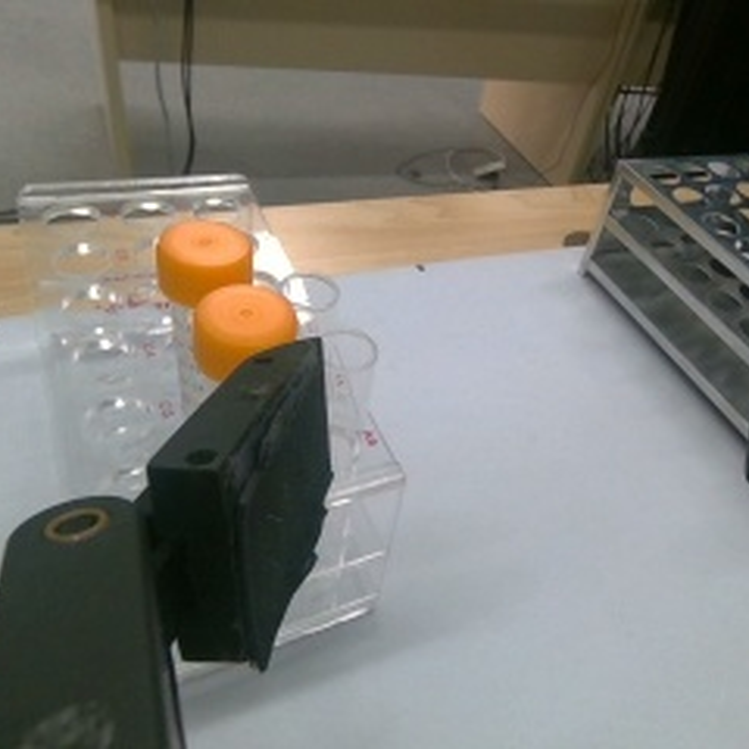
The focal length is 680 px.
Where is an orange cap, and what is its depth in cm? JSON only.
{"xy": [244, 313], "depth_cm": 13.6}
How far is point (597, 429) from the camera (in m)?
0.312
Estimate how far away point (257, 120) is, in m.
1.926
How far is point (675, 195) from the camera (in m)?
0.341
